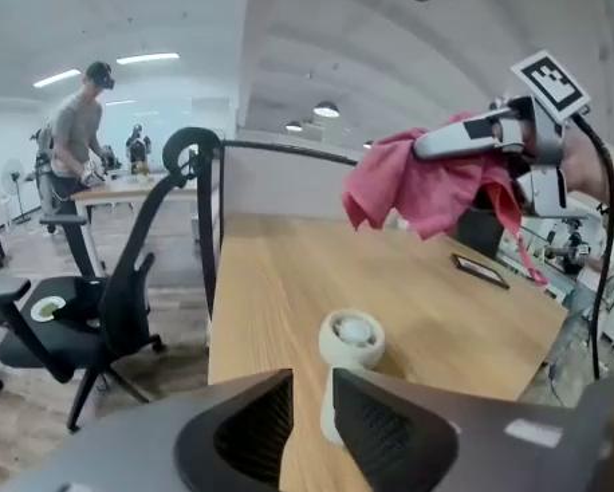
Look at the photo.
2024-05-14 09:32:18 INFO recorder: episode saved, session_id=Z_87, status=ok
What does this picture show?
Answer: A wrist or gripper camera looks over a wooden-topped table in a bright workspace, with a white object between the jaws, another gripper holding a pink cloth, and a person in a headset standing in the background.
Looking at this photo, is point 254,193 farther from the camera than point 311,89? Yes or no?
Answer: no
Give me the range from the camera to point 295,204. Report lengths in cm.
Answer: 80.6
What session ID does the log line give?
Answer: Z_87
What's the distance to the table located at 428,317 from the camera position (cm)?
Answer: 30.2
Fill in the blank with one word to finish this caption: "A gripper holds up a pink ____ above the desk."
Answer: Cloth
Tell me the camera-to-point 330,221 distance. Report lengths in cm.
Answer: 82.6
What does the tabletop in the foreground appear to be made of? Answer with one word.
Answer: Wood
